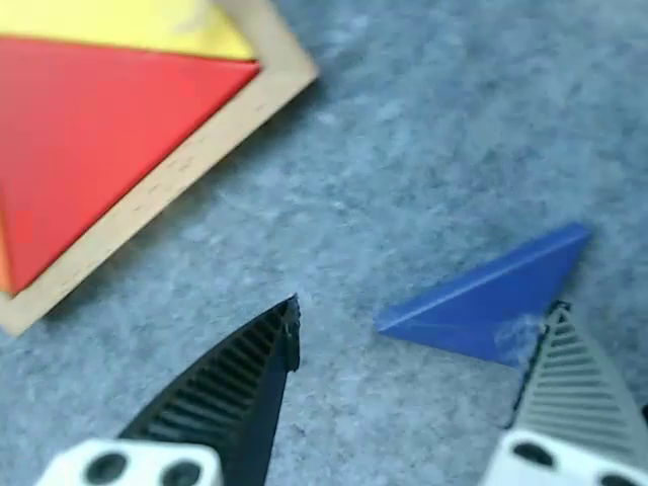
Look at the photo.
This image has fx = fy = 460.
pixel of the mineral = Not in this picture
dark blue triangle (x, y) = column 484, row 299
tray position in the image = column 171, row 177
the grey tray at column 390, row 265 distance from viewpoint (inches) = Can't see any grey tray
